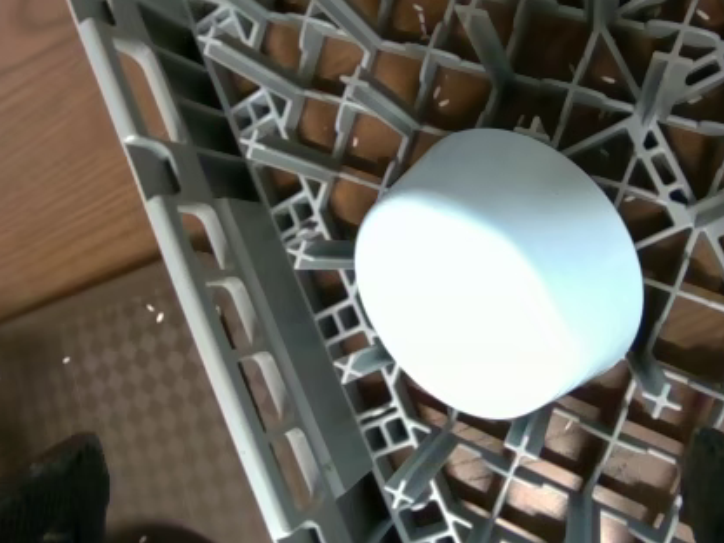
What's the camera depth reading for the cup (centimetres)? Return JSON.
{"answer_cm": 18.7}
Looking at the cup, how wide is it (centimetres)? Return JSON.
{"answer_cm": 10.5}
